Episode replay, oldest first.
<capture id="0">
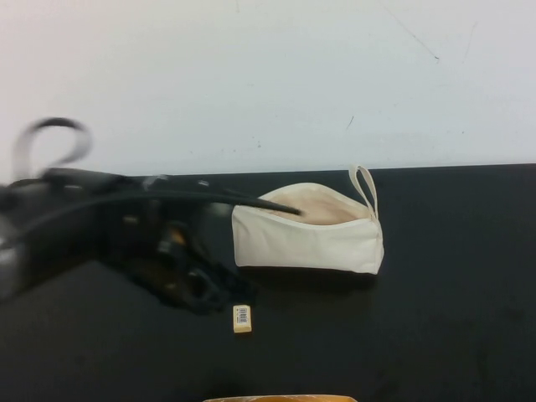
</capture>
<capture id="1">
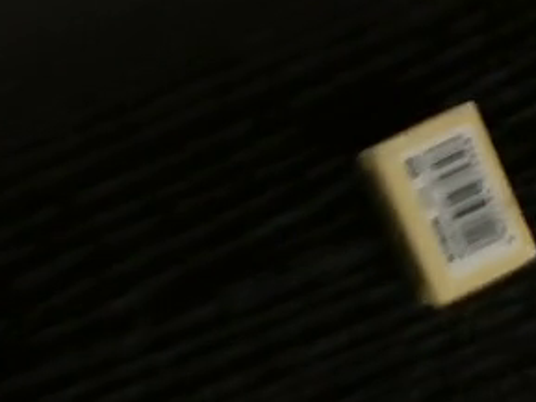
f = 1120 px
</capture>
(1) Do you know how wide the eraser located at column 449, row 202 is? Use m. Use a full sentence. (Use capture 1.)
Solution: Side to side, the width of the eraser located at column 449, row 202 is about 0.023 m.
